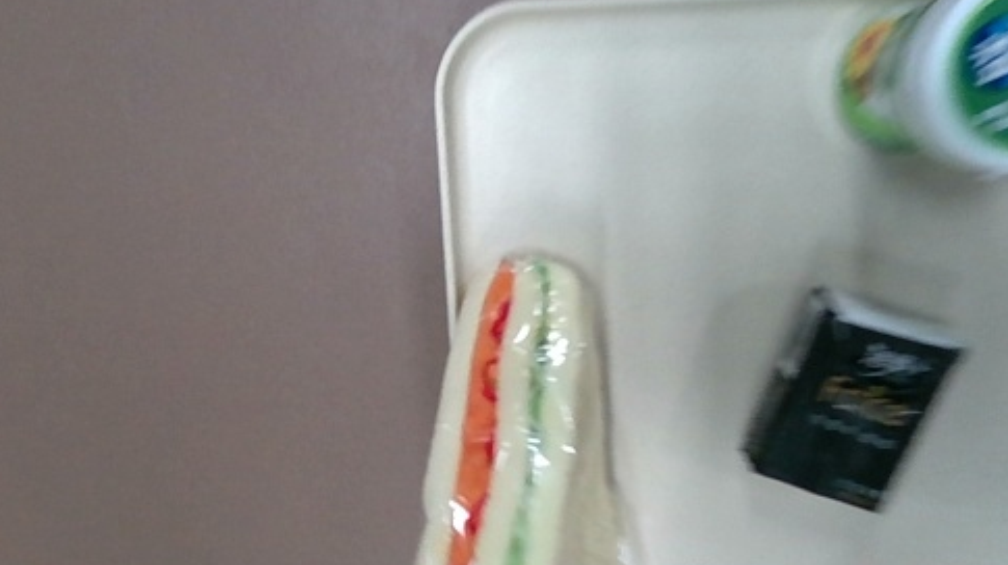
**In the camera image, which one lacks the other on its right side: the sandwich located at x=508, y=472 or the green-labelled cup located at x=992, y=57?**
the green-labelled cup

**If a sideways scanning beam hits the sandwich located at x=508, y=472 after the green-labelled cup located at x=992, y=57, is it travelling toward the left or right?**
left

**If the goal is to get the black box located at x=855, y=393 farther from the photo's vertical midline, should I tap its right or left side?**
left

